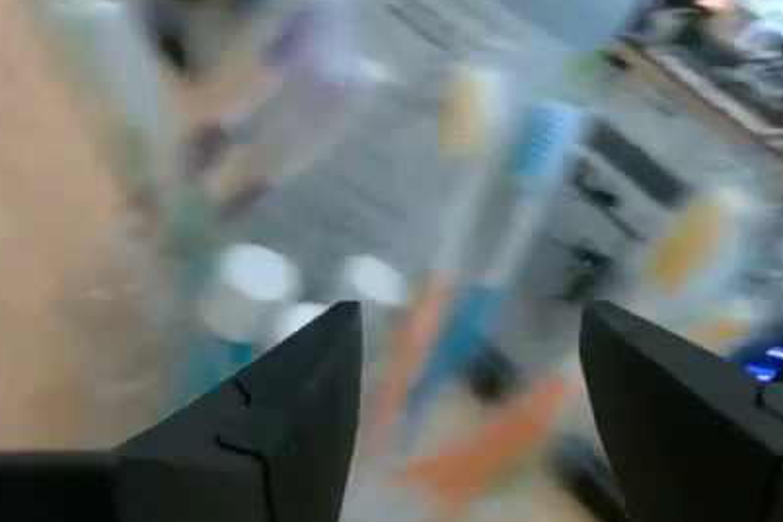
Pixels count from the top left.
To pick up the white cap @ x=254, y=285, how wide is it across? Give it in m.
Maybe 0.021 metres.

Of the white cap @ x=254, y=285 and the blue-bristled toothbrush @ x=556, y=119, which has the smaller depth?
The white cap is nearer the lens.

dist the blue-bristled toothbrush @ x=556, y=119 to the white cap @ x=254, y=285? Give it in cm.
I get 10.7 centimetres.

